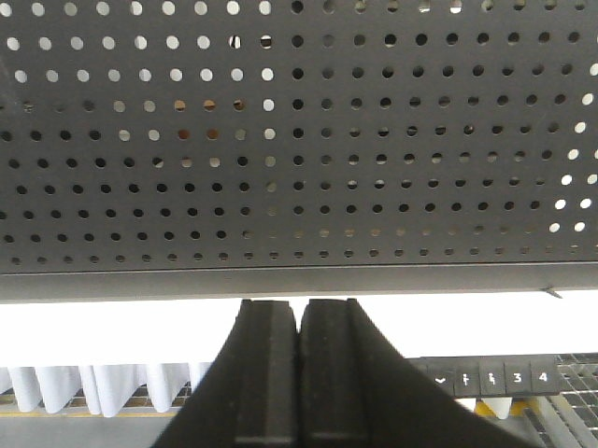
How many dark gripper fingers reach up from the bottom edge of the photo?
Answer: Two dark gripper fingers reach up from the bottom edge.
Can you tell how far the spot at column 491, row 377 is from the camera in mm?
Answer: 294 mm.
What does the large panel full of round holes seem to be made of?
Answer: Painted or coated metal
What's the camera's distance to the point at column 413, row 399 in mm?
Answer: 70 mm.
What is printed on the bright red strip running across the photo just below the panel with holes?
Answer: The strip just below the panel with holes is white, not red, and nothing is visibly printed on it.
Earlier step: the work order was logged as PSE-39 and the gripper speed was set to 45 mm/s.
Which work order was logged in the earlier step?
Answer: The work order logged was PSE-39.
